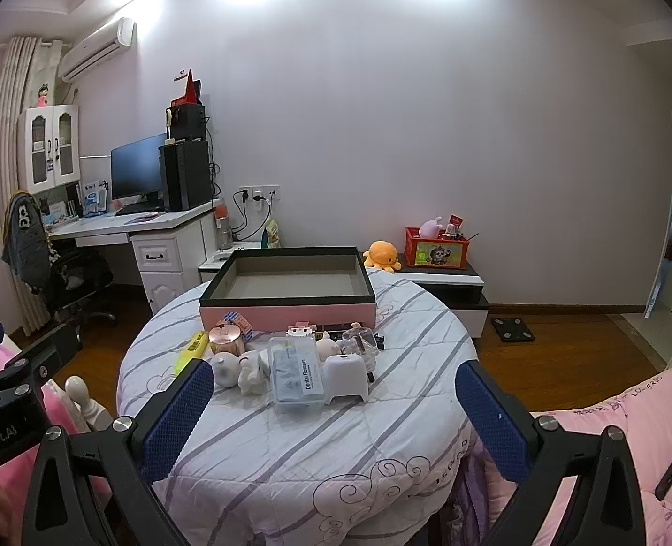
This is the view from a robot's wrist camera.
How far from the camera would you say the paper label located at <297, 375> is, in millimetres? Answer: 303 mm
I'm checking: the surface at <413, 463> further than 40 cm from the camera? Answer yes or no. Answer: no
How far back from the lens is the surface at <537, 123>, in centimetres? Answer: 128.1 cm
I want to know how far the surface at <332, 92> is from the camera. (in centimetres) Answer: 135.6 cm
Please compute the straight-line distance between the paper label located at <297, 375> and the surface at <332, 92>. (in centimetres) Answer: 152.0 cm
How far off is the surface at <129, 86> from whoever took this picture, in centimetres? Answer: 133.3 cm
